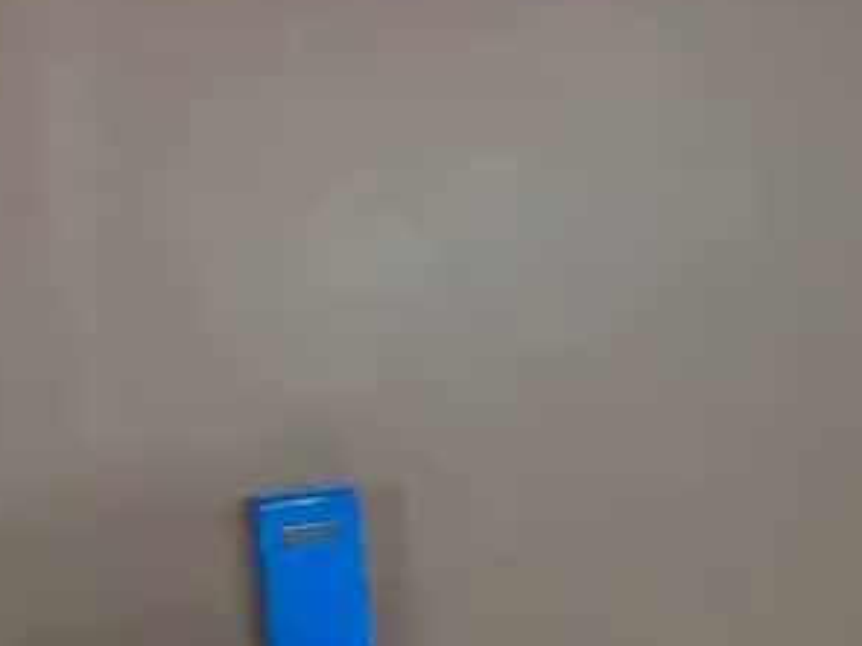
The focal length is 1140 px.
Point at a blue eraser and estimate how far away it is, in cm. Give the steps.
Location: (314, 556)
Edge pixels: (264, 605), (365, 595)
Size in pixels = √((365 - 264)² + (605 - 595)²) = 101 px
True size ≈ 5.1 cm
Depth = focal length · true size / size in pixels = 1140 · 5.1 / 101 = 57.6 cm
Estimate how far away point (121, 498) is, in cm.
60.0
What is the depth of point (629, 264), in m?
0.61
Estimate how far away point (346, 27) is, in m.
0.62
